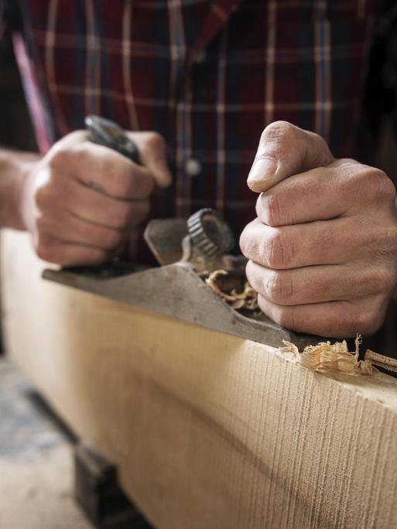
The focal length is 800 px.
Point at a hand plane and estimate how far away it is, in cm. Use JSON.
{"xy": [180, 269], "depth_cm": 48.5}
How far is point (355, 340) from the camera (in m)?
0.418
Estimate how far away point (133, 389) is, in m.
0.573
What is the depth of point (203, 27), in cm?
63.8
